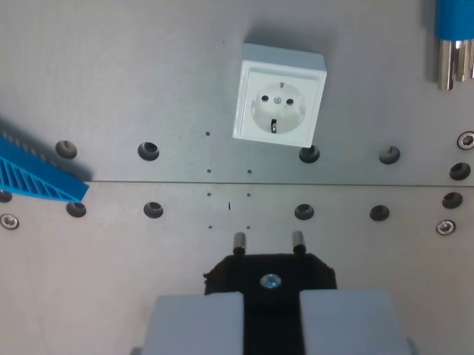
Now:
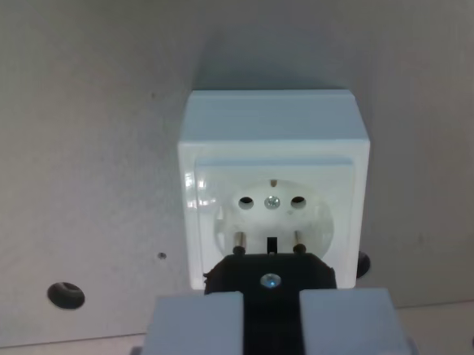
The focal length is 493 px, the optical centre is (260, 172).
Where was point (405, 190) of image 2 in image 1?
[342, 113]
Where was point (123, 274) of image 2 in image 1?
[184, 142]
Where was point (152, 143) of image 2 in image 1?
[217, 68]
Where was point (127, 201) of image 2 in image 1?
[196, 98]
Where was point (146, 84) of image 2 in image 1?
[221, 35]
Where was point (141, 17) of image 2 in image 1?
[226, 2]
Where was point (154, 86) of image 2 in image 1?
[224, 37]
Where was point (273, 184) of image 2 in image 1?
[281, 86]
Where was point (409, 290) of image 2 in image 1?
[338, 174]
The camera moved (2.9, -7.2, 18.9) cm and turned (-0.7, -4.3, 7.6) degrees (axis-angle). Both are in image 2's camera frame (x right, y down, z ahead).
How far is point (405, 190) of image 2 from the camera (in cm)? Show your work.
Same point in image 1: (342, 113)
Lens distortion: small
With the camera's turn undone = (342, 113) rotated by (0.7, 4.3, -7.6) degrees = (372, 93)
Shift in y = 93 − 190 = -97 px
Pixels from centre = 93 − 172 = -79 px
Depth = (focal length × move down − pixels from centre × move ahead) ÷ shift = (493 × (-7.2) − (-79) × 18.9) ÷ (-97) = (-3549.6 − (-1493.1)) ÷ (-97) = -2056.5 ÷ (-97) = 21.2 cm
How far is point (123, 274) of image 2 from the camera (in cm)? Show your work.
Same point in image 1: (184, 142)
Lens distortion: small
With the camera's turn undone = (184, 142) rotated by (0.7, 4.3, -7.6) degrees = (218, 144)
Shift in y = 144 − 274 = -130 px
Pixels from centre = 144 − 172 = -28 px
Depth = (focal length × move down − pixels from centre × move ahead) ÷ shift = (493 × (-7.2) − (-28) × 18.9) ÷ (-130) = (-3549.6 − (-529.2)) ÷ (-130) = -3020.4 ÷ (-130) = 23.2 cm
